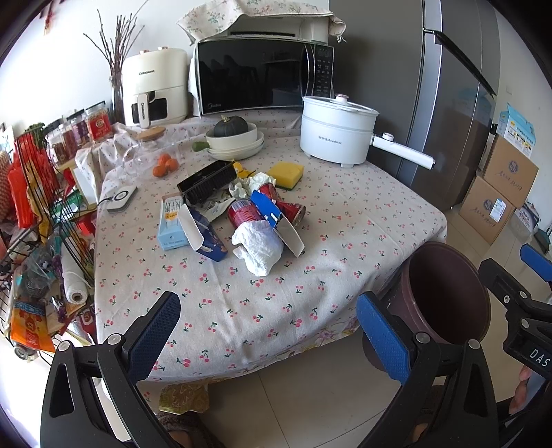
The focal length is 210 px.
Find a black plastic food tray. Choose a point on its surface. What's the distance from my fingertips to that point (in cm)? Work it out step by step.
Where the fingertips would meet: pixel (269, 287), depth: about 13.1 cm
Black plastic food tray: pixel (217, 174), depth: about 36.3 cm
Ahead = object depth - fingertip depth = 36.3 - 13.1 = 23.2 cm
Right of the fingertips: about -9.4 cm
Down from the fingertips: about -13.8 cm
Straight-line distance = sqrt(ahead^2 + right^2 + down^2) = sqrt(23.2^2 + (-9.4)^2 + (-13.8)^2) = 28.6 cm
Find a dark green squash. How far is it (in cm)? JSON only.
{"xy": [228, 126], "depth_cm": 53.4}
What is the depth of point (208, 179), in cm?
35.9
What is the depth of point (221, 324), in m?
0.242
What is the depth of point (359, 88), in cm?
67.1
